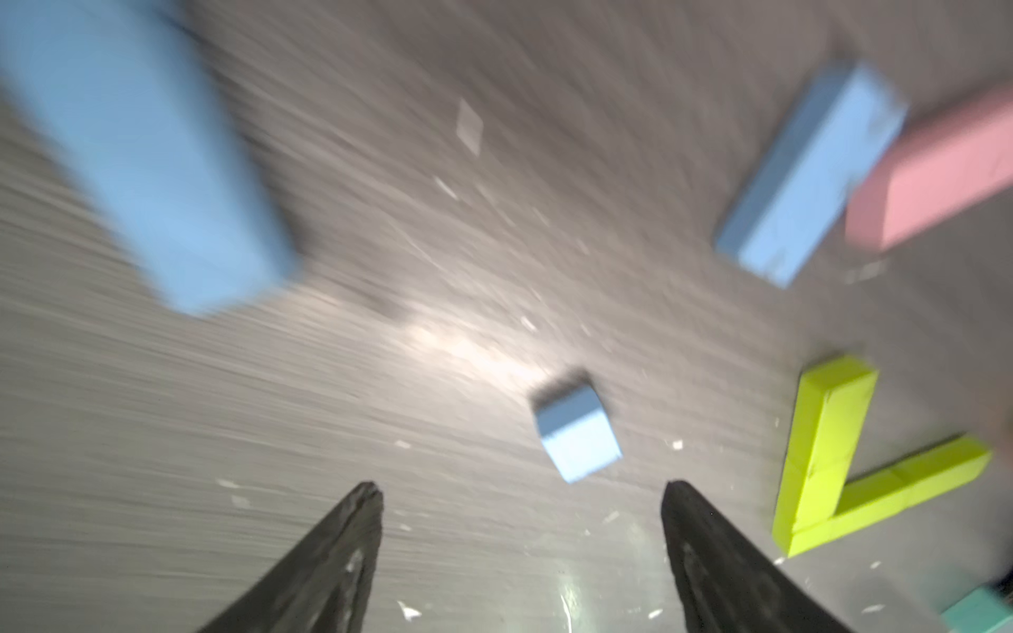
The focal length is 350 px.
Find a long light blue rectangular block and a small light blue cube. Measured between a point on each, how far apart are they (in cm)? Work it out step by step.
Long light blue rectangular block: pixel (138, 147), depth ≈ 7.9 cm
Small light blue cube: pixel (577, 425), depth ≈ 14.3 cm
Gap across the image ≈ 13.5 cm
Depth gap = 14.3 - 7.9 = 6.4 cm
Straight-line distance = √(gap across the image² + depth gap²) = √(13.5² + 6.4²) = 14.9 cm
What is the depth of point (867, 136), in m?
0.11
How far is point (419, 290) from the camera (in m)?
0.12
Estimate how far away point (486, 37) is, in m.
0.10
